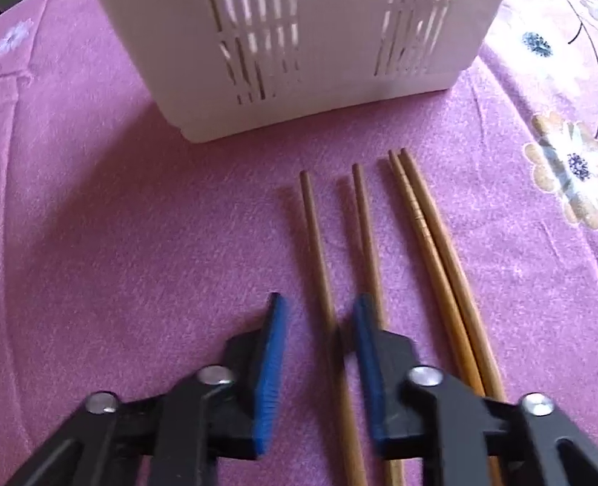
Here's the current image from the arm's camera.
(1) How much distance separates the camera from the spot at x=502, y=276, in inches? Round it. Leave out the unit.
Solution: 5
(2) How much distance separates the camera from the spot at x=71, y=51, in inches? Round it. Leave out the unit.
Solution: 7
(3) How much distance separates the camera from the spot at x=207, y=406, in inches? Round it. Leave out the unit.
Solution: 3
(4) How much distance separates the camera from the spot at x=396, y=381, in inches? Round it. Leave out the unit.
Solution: 3
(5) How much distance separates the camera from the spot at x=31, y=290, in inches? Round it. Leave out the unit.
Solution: 5
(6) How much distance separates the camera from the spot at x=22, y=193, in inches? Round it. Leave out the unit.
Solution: 6
